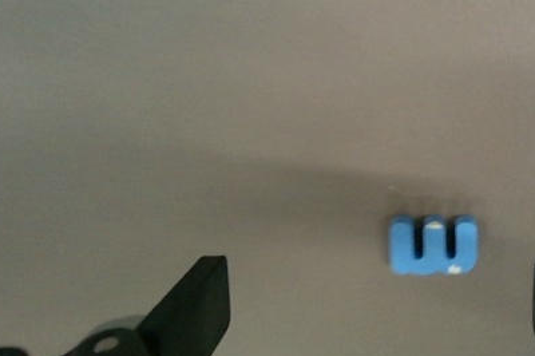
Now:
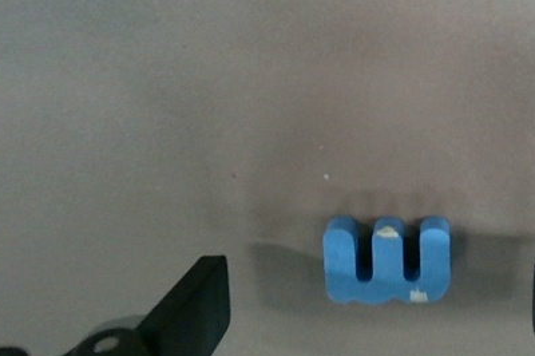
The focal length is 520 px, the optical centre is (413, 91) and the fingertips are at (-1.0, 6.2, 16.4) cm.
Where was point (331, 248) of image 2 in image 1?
[394, 236]
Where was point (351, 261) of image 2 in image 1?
[408, 245]
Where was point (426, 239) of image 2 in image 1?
[460, 230]
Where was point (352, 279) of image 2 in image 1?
[409, 257]
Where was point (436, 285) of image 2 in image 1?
[467, 262]
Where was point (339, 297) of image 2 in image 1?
[398, 270]
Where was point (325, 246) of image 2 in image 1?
[390, 235]
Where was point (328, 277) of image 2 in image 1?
[391, 256]
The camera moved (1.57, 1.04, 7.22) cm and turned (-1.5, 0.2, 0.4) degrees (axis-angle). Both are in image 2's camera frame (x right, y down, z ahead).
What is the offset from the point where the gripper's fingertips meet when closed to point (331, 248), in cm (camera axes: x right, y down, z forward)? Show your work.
In image 1: (394, 236)
Lens distortion: small
Without the rotation = (394, 236) rotated by (1.5, -0.2, -0.4) degrees = (393, 222)
Disparity in x = 393 - 331 = 62 px
Pixels from centre = 393 - 413 = -20 px
Depth = (focal length * move right - pixels from centre * move ahead) / disparity = (520 * 1.57 - (-20) * 7.22) / 62 = (816.4 - (-144.4)) / 62 = 960.8 / 62 = 15.5 cm
Right of the camera = (x - centre x) * depth / focal length = (331 - 413) * 15.5 / 520 = -2.4 cm
Down from the camera = (y - centre y) * depth / focal length = (248 - 91) * 15.5 / 520 = 4.7 cm
Offset = (right, down, depth) - fingertips = (-2.4, 4.7, 15.5) - (-1.0, 6.2, 16.4) = (-1.4, -1.5, -0.9) cm
Would closing now pinch that exact spot? maybe
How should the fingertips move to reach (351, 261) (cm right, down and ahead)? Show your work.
In image 1: (408, 245)
Lens distortion: small
Without the rotation = (408, 245) rotated by (1.5, -0.2, -0.4) degrees = (407, 230)
Disparity in x = 407 - 351 = 56 px
Pixels from centre = 407 - 413 = -6 px
Depth = (focal length * move right - pixels from centre * move ahead) / disparity = (520 * 1.57 - (-6) * 7.22) / 56 = (816.4 - (-43.32)) / 56 = 859.72 / 56 = 15.4 cm
Right of the camera = (x - centre x) * depth / focal length = (351 - 413) * 15.4 / 520 = -1.8 cm
Down from the camera = (y - centre y) * depth / focal length = (261 - 91) * 15.4 / 520 = 5.0 cm
Offset = (right, down, depth) - fingertips = (-1.8, 5.0, 15.4) - (-1.0, 6.2, 16.4) = (-0.8, -1.2, -1.0) cm
Would closing now pinch that exact spot? maybe
